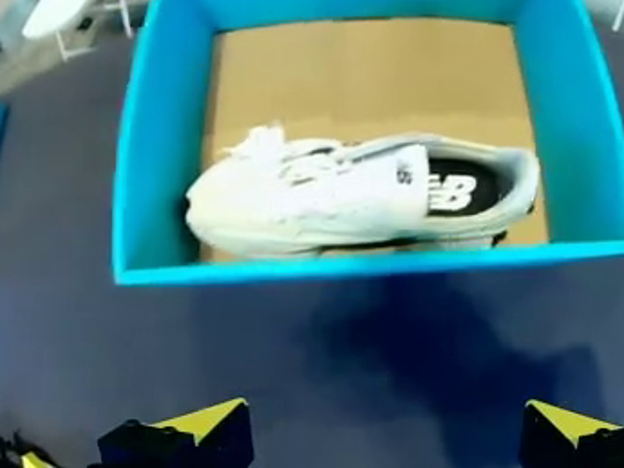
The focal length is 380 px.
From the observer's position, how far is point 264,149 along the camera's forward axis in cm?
28.7

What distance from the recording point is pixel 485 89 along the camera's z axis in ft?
1.19

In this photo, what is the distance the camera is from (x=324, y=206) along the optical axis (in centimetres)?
26.6

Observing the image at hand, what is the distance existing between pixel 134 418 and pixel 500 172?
45.0 centimetres

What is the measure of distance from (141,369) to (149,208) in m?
0.20

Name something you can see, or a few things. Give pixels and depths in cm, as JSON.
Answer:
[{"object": "box", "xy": [380, 261], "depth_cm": 21.8}]

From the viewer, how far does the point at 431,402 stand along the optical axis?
331 mm

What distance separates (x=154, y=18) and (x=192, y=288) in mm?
259

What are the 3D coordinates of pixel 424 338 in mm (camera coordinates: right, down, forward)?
(105, 100, 341)

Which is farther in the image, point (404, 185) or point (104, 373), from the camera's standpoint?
point (104, 373)

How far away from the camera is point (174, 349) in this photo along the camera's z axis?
370 millimetres

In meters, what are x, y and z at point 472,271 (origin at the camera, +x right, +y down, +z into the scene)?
(0.154, 0.036, 0.343)

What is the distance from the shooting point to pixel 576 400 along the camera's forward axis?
1.011 ft

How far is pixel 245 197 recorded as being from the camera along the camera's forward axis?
295 mm

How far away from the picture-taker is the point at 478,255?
210 millimetres

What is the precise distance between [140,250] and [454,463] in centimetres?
35.4

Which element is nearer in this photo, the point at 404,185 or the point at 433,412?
the point at 404,185

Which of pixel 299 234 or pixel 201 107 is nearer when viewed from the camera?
pixel 299 234
